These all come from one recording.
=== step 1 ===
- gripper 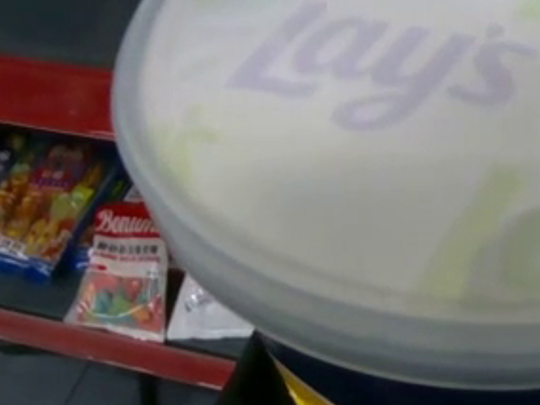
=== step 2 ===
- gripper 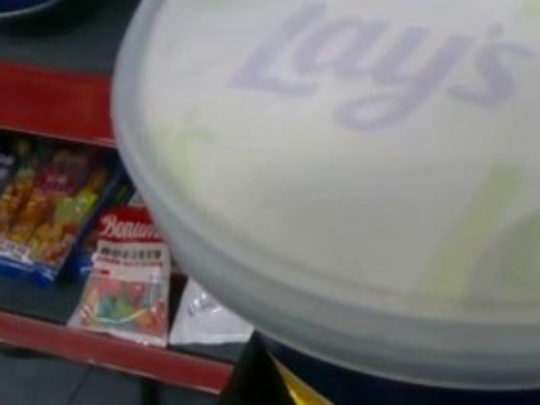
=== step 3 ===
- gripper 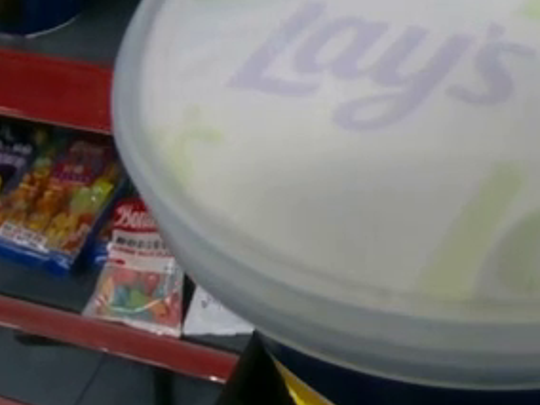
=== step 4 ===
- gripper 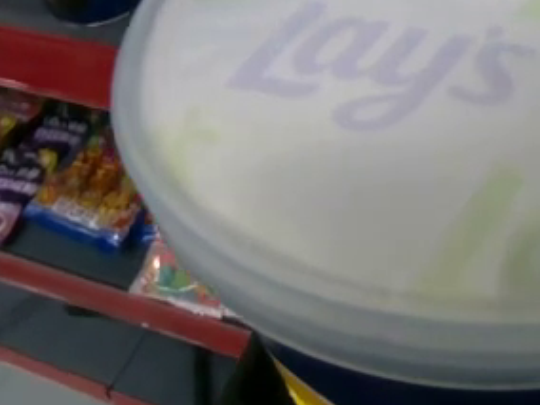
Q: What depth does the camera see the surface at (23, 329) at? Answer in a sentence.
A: The distance between the lens and the surface at (23, 329) is 52.9 inches.
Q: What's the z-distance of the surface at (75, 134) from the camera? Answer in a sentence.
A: The distance from the camera to the surface at (75, 134) is 39.3 inches.
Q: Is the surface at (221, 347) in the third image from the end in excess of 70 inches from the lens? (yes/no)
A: no
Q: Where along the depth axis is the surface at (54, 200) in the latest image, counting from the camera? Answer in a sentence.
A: Measured from the camera, the surface at (54, 200) in the latest image is 35.4 inches away.
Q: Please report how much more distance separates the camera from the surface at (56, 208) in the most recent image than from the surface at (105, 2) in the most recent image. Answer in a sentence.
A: The surface at (56, 208) in the most recent image is farther from the camera than the surface at (105, 2) in the most recent image by 19.5 inches.
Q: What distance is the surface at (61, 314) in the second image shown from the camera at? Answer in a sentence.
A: The surface at (61, 314) in the second image shown has a depth from the camera of 31.8 inches.
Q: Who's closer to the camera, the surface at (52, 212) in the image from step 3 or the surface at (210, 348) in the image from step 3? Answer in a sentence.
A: Of the surface at (52, 212) in the image from step 3 and the surface at (210, 348) in the image from step 3, the lower depth value goes to the surface at (210, 348) in the image from step 3.
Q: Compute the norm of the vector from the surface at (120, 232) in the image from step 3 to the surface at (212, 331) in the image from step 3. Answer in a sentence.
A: The direct distance between the surface at (120, 232) in the image from step 3 and the surface at (212, 331) in the image from step 3 works out to 7.0 inches.
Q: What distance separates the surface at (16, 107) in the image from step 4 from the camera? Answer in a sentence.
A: The range from the camera to the surface at (16, 107) in the image from step 4 is 41.5 inches.
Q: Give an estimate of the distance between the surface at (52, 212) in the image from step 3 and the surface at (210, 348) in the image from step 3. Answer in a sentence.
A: The distance separating the surface at (52, 212) in the image from step 3 and the surface at (210, 348) in the image from step 3 is roughly 11.5 inches.
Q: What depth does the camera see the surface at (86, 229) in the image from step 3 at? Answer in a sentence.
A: Seen from the camera, the surface at (86, 229) in the image from step 3 lies at a depth of 33.3 inches.
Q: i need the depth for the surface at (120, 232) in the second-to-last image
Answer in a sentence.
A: The estimated depth of the surface at (120, 232) in the second-to-last image from the camera is 32.1 inches.
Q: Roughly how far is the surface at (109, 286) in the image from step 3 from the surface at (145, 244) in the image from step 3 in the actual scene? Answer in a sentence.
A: The distance separating the surface at (109, 286) in the image from step 3 and the surface at (145, 244) in the image from step 3 is roughly 2.6 inches.
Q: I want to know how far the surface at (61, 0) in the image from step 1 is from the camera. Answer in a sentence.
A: The distance from the camera to the surface at (61, 0) in the image from step 1 is 16.6 inches.
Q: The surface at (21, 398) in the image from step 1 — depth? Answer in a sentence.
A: The depth at the surface at (21, 398) in the image from step 1 is 48.0 inches.
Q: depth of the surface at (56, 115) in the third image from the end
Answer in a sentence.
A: The depth of the surface at (56, 115) in the third image from the end is 15.6 inches.
